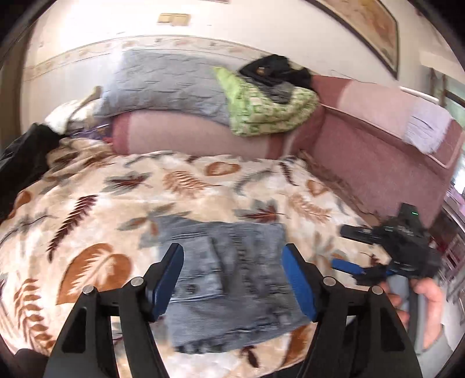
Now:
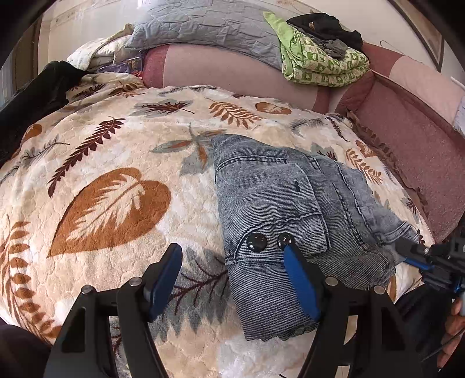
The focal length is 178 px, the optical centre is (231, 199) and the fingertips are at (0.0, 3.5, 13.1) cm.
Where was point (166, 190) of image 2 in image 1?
[129, 261]
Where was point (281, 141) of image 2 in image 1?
[220, 207]
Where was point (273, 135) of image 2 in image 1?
[212, 203]
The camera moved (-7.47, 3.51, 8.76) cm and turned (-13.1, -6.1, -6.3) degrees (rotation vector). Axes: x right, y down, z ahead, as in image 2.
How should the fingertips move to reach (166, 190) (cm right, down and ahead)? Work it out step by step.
Same point in image 1: (129, 261)
Lens distortion: too large to triangulate
Depth ≈ 19.5 cm
Right of the camera ≈ -7.5 cm
Down from the camera ≈ -1.1 cm
Offset = (right, down, depth) − fingertips = (-7.5, -1.1, 19.5) − (0.0, 3.5, 13.1) = (-7.5, -4.6, 6.4) cm
Is that point where the fingertips would close? no
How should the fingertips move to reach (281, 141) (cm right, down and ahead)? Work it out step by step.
Same point in image 1: (220, 207)
Lens distortion: too large to triangulate
Depth ≈ 31.6 cm
Right of the camera ≈ 9.5 cm
Down from the camera ≈ -11.1 cm
Offset = (right, down, depth) − fingertips = (9.5, -11.1, 31.6) − (0.0, 3.5, 13.1) = (9.5, -14.6, 18.5) cm
Is that point where the fingertips would close? no
